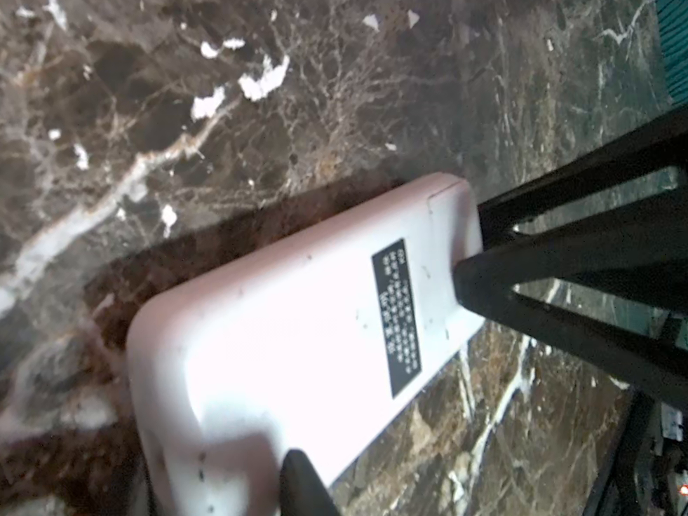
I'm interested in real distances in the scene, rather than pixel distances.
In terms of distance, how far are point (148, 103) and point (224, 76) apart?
0.080 feet

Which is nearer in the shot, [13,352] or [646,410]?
[13,352]

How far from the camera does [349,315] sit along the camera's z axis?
0.120 m

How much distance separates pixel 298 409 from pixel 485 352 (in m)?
0.138

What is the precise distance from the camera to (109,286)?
8.8 cm

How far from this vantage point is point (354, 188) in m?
0.155

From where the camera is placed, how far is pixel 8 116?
7.1 centimetres

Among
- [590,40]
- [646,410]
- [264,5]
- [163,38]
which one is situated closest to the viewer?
[163,38]

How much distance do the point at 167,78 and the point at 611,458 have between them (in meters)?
0.358

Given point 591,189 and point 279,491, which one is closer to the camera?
point 279,491

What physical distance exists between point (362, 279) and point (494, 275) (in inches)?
2.05

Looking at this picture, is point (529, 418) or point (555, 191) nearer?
point (555, 191)

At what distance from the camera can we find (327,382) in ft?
0.371

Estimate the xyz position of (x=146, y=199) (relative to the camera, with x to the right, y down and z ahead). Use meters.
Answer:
(-0.042, -0.012, 0.095)

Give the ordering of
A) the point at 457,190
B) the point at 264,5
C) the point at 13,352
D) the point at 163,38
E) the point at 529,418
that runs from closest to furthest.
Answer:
the point at 13,352 → the point at 163,38 → the point at 264,5 → the point at 457,190 → the point at 529,418

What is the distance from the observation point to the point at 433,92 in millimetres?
196

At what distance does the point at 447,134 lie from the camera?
0.669ft

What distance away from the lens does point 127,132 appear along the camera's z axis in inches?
3.58

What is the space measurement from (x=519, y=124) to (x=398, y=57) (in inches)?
4.28

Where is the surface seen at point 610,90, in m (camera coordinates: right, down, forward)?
(0.184, -0.116, 0.401)

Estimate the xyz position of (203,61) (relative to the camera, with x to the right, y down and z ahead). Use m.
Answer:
(-0.034, -0.045, 0.107)

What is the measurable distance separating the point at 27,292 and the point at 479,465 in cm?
19.3

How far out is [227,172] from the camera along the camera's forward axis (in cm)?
11.3
